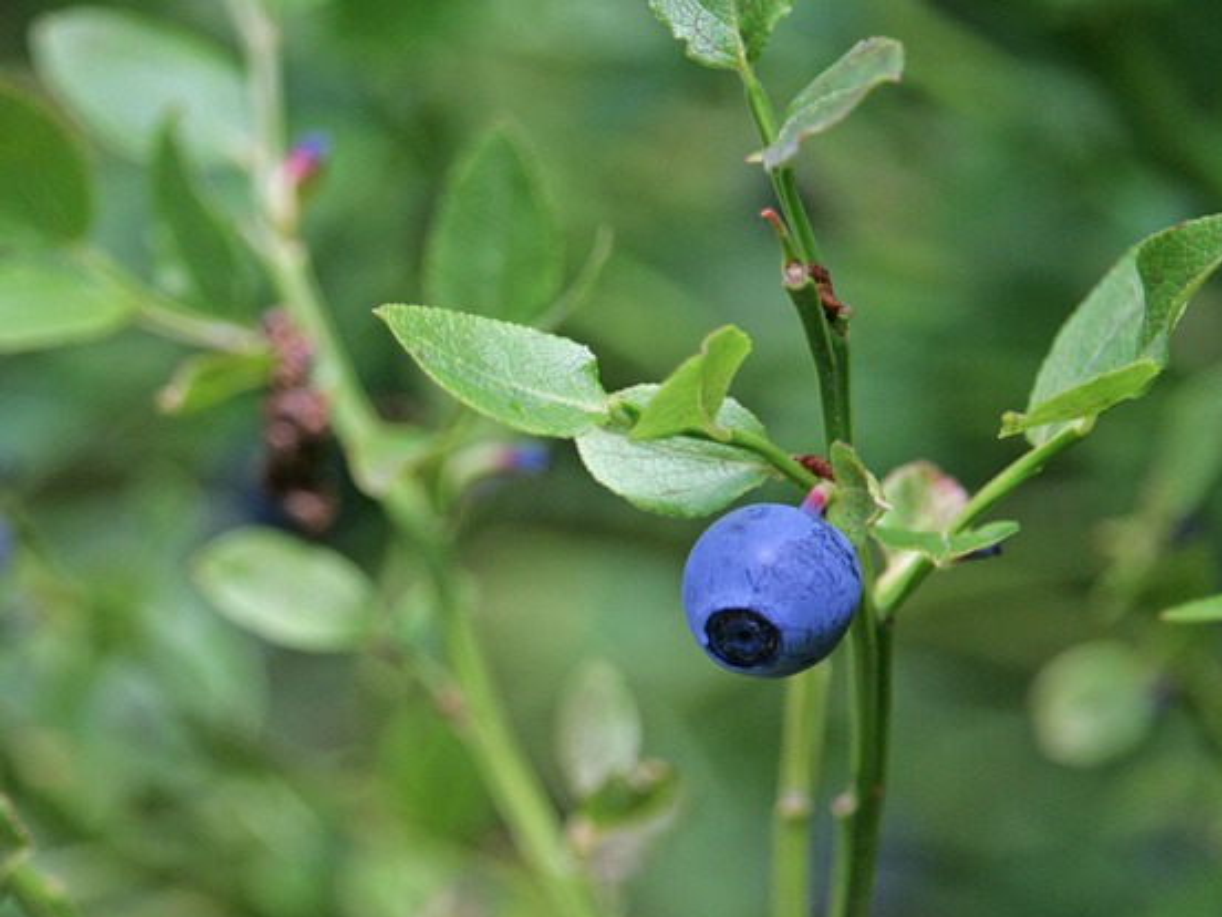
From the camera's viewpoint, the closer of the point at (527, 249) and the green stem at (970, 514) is the green stem at (970, 514).
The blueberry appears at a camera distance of 11.9 cm.
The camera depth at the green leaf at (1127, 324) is 12.7 cm.
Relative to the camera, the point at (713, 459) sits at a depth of 12.5 cm.
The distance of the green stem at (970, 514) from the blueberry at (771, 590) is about 1.1 cm.
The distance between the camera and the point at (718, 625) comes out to 12.3 cm.
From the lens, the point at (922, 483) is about 13.5 cm away.
